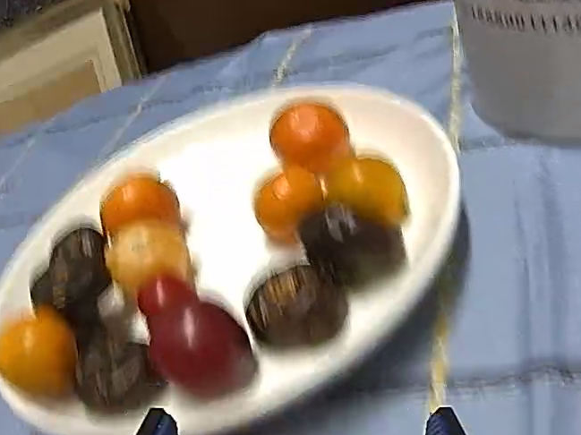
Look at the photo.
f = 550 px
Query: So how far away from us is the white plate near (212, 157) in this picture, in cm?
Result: 36 centimetres.
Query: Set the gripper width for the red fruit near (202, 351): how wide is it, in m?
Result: 0.04 metres.
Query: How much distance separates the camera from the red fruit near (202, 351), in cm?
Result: 20 centimetres.
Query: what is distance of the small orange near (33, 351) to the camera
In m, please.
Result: 0.21 metres.
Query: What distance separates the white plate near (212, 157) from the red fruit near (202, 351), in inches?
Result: 8 inches.
